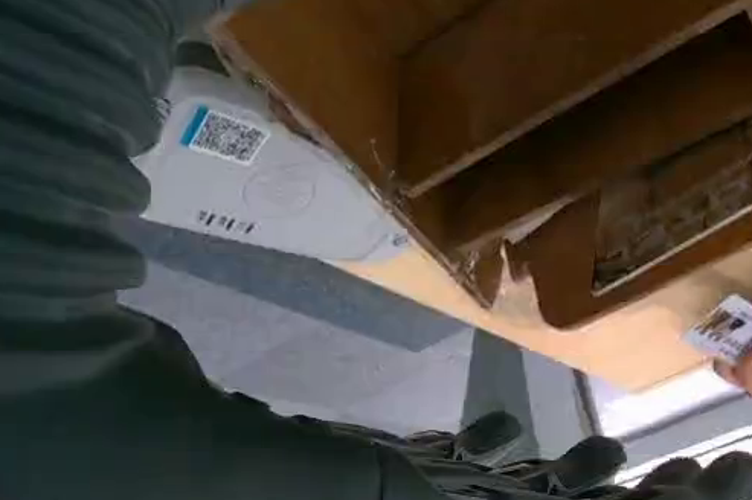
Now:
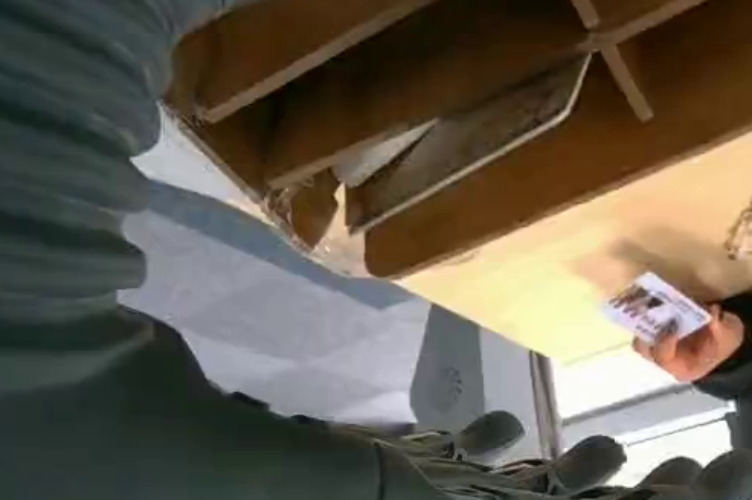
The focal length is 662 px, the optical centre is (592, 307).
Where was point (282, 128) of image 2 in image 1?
[462, 197]
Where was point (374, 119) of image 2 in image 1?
[562, 182]
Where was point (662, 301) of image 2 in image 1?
[744, 321]
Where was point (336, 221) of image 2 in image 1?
[504, 278]
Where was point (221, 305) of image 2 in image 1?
[263, 361]
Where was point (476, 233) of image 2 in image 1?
[659, 280]
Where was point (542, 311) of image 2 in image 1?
[617, 342]
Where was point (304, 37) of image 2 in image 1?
[505, 113]
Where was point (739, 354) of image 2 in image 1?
out of view
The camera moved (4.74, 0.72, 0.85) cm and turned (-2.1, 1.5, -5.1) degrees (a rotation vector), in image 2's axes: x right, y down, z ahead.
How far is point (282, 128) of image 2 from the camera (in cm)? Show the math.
Match in image 1: (462, 197)
Lens distortion: small
Without the rotation = (462, 197) rotated by (2.1, -1.5, 5.1) degrees = (454, 159)
Shift in x = 454 - 282 = 172 px
Pixels from centre = 454 - 592 = -138 px
Depth = (focal length · move right - pixels from centre · move ahead) / shift = (662 · 4.74 - (-138) · 0.85) / 172 = (3137.88 - (-117.3)) / 172 = 3255.18 / 172 = 18.9 cm
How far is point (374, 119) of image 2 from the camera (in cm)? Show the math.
Match in image 1: (562, 182)
Lens distortion: small
Without the rotation = (562, 182) rotated by (2.1, -1.5, 5.1) degrees = (557, 154)
Shift in x = 557 - 374 = 183 px
Pixels from centre = 557 - 592 = -35 px
Depth = (focal length · move right - pixels from centre · move ahead) / shift = (662 · 4.74 - (-35) · 0.85) / 183 = (3137.88 - (-29.75)) / 183 = 3167.63 / 183 = 17.3 cm
